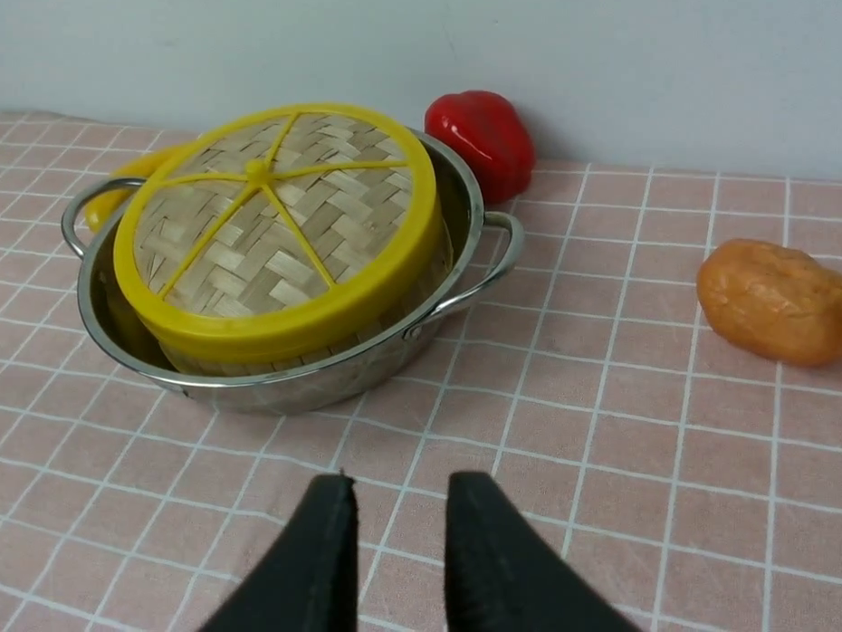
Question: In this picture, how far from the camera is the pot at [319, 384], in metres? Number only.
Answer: 0.483

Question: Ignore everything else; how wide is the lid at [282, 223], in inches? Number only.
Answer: 8.4

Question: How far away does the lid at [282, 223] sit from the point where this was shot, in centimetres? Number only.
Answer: 51.4

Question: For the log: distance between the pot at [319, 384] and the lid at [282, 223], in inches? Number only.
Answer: 4.2

